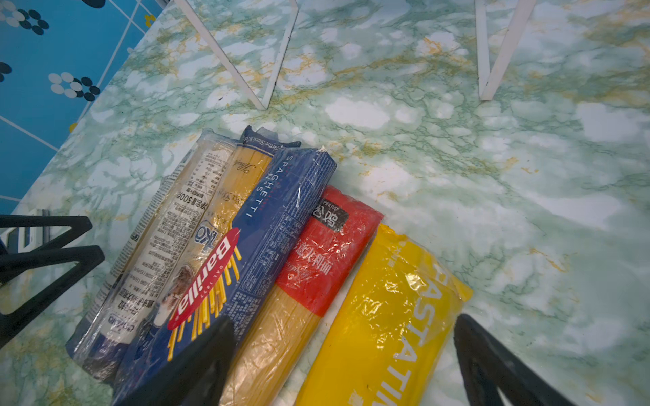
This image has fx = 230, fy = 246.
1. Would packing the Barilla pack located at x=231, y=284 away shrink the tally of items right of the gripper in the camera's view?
no
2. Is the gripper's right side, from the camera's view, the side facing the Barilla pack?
no
